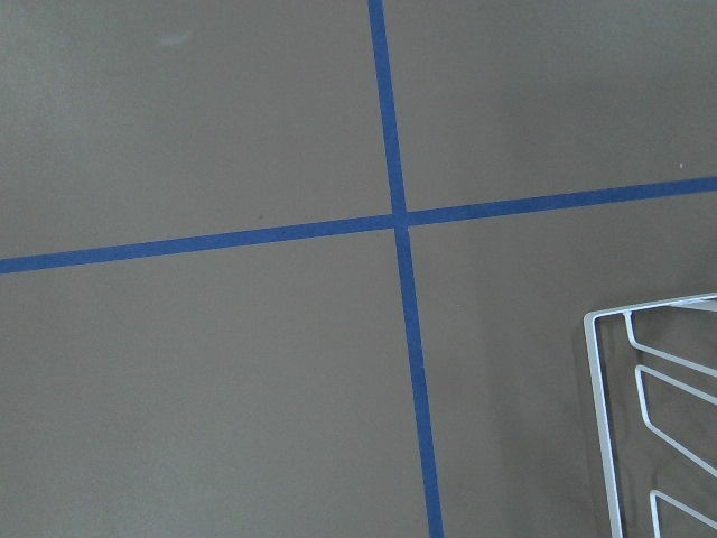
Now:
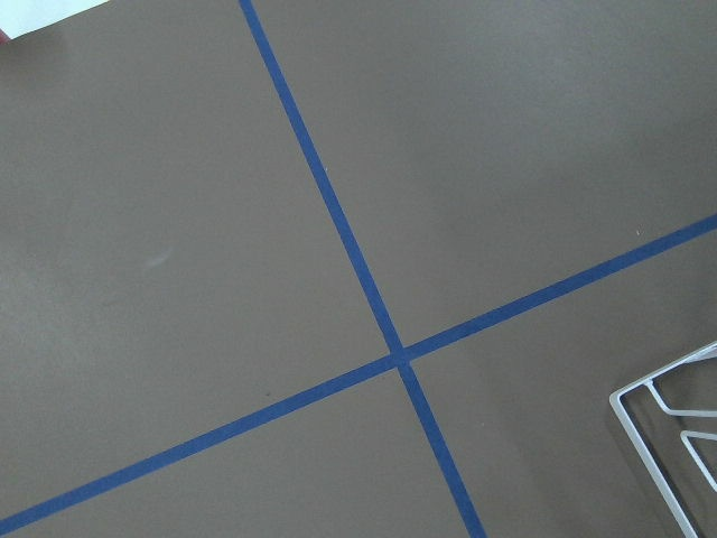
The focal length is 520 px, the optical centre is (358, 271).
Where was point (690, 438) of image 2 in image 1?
[643, 373]
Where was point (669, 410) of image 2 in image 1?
[634, 343]
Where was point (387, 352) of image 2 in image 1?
[389, 211]
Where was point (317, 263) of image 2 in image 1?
[344, 97]
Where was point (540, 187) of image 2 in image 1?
[604, 85]
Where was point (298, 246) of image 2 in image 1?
[329, 71]
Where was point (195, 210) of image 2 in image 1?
out of view
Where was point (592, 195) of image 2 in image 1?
[653, 111]
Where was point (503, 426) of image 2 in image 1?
[477, 312]
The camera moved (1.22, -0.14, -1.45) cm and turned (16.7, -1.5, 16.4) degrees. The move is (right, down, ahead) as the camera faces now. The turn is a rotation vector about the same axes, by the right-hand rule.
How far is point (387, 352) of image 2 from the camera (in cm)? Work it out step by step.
In image 1: (389, 211)
Lens distortion: small
Corrected for the turn = (389, 211) rotated by (-16.7, 1.5, -16.4) degrees = (406, 353)
Disparity in x = 406 − 387 = 19 px
Pixels from centre = 406 − 358 = 48 px
Depth = (focal length × move right − pixels from centre × move ahead) ÷ disparity = (520 × 1.22 − 48 × (-1.45)) ÷ 19 = (634.4 − (-69.6)) ÷ 19 = 704 ÷ 19 = 37.1 cm
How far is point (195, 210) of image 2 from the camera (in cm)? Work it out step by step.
In image 1: out of view, so can't triangulate
Depth ≈ 41.6 cm
